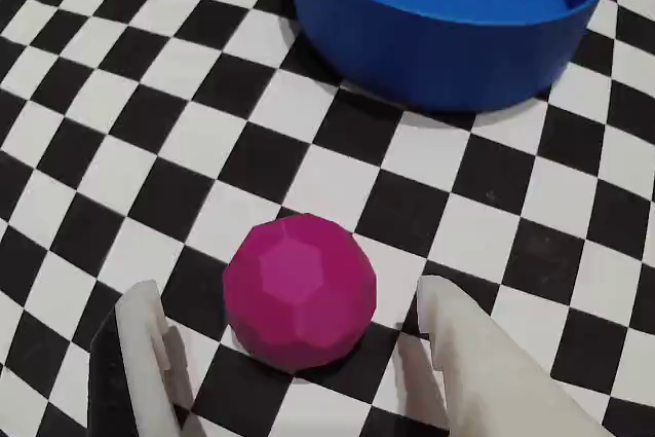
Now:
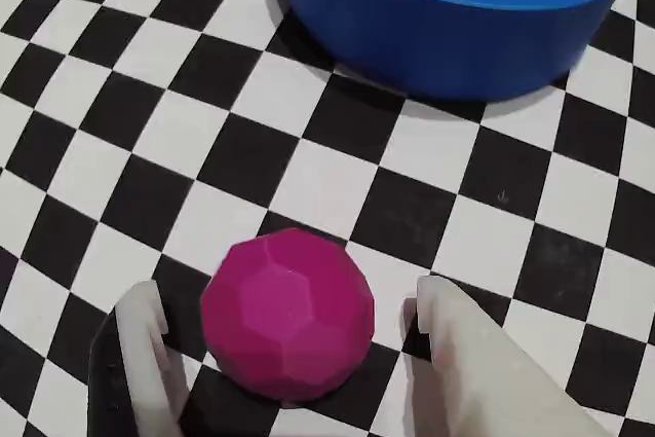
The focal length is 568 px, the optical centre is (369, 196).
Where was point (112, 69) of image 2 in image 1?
[139, 82]
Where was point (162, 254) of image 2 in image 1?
[185, 245]
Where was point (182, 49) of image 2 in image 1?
[203, 66]
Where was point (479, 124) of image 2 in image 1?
[470, 132]
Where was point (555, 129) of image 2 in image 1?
[539, 135]
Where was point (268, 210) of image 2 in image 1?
[281, 206]
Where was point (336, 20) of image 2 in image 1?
[342, 39]
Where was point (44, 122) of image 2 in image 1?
[75, 128]
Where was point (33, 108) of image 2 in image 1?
[64, 115]
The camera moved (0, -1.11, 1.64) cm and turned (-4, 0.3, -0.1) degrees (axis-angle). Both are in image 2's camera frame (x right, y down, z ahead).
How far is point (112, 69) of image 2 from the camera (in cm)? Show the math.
In image 1: (139, 82)
Lens distortion: too large to triangulate
Depth ≈ 14.3 cm
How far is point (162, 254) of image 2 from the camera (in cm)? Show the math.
In image 1: (185, 245)
Lens distortion: too large to triangulate
Depth ≈ 12.7 cm
